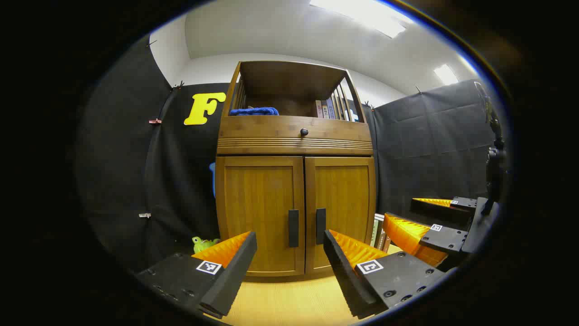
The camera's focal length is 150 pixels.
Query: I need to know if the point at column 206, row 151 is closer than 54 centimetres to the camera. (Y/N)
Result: N.
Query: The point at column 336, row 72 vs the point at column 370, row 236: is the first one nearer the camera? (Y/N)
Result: N.
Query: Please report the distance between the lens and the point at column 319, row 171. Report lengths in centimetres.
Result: 47.0
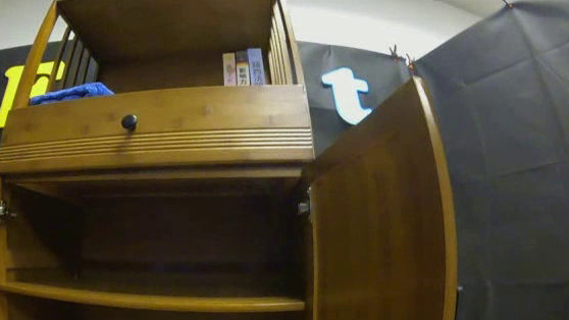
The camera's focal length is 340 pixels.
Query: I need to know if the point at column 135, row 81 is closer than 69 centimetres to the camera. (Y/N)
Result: N.
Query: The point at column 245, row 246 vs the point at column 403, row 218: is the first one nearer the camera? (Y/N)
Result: N.
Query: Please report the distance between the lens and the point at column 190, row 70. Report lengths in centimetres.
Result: 101.2
